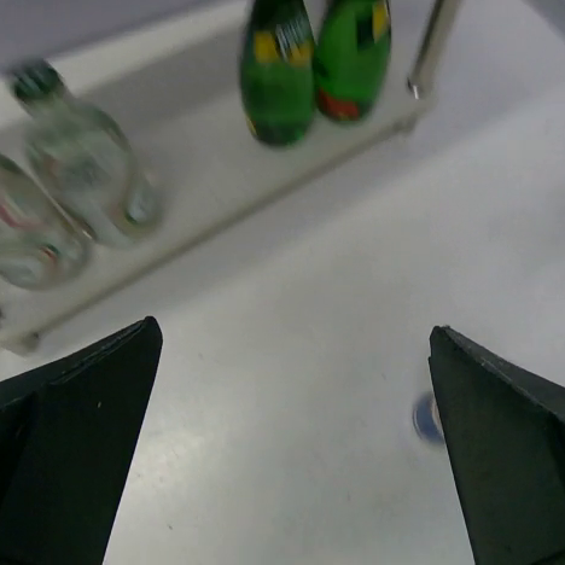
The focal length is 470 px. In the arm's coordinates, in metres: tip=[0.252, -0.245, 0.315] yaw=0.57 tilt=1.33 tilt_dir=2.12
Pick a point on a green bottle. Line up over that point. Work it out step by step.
Green bottle: at (274, 69)
Where the gripper would land: (278, 442)
Gap right in the image ≈ -0.018 m
Gap up in the image ≈ 0.253 m
Image right, in the arm's axes = (cos(yaw), sin(yaw)) = (cos(0.57), sin(0.57)) = (0.842, 0.540)
Image up, in the arm's axes = (-sin(yaw), cos(yaw)) = (-0.540, 0.842)
Move = gap right * image right + gap up * image up = -0.018 * (0.842, 0.540) + 0.253 * (-0.540, 0.842) = (-0.152, 0.203) m
Target = tip + move = (0.252, -0.245) + (-0.152, 0.203) = (0.100, -0.042) m
Length of the move = sqrt((-0.152)^2 + 0.203^2) = 0.254 m
Already lined up (within 0.02 m)? 0.254 >= 0.02, so no
